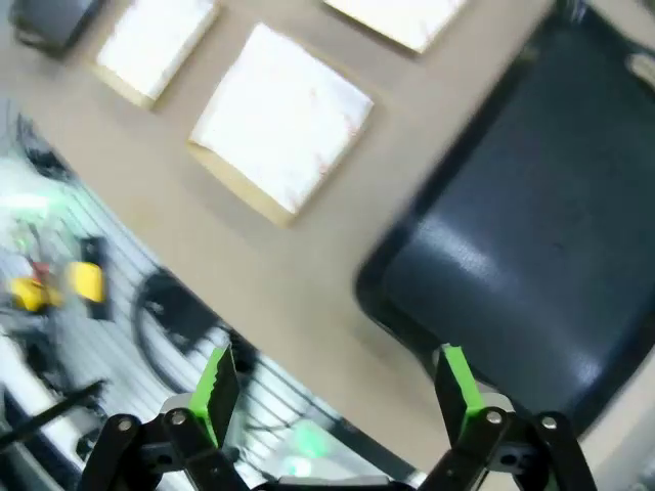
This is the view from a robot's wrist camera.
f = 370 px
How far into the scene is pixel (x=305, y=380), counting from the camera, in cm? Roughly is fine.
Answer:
35 cm
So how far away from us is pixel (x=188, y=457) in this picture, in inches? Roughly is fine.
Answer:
3 in
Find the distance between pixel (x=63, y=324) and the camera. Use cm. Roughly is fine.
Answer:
59 cm
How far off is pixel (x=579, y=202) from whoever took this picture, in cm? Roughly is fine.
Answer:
29 cm
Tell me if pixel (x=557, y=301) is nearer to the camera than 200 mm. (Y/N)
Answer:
N
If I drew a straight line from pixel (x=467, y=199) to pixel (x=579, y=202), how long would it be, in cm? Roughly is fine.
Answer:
11 cm
